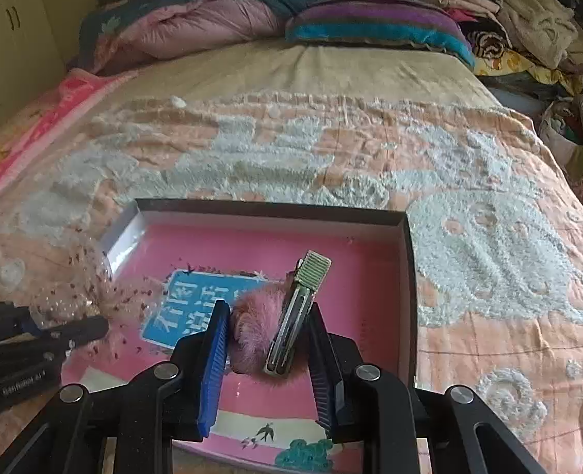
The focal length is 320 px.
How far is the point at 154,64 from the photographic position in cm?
105.9

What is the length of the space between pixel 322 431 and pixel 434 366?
99 mm

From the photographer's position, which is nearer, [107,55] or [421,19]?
[421,19]

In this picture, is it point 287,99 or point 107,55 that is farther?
point 107,55

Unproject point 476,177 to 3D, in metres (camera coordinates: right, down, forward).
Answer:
(0.252, -0.078, 0.372)

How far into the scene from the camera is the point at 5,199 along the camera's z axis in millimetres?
468

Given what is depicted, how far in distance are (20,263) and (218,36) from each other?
1044 mm

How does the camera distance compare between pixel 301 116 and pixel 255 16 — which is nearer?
pixel 301 116

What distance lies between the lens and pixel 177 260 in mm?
314

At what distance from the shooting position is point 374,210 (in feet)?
0.951

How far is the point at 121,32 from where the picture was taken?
89.5 cm

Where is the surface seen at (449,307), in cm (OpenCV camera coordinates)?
(14.0, 6.2, 24.9)

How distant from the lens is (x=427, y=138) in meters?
0.449

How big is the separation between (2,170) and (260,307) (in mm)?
855

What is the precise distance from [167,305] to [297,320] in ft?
0.646

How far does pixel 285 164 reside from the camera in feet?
1.374

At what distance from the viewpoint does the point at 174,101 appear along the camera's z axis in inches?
23.55

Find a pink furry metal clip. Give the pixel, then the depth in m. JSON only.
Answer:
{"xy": [287, 328], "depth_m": 0.114}
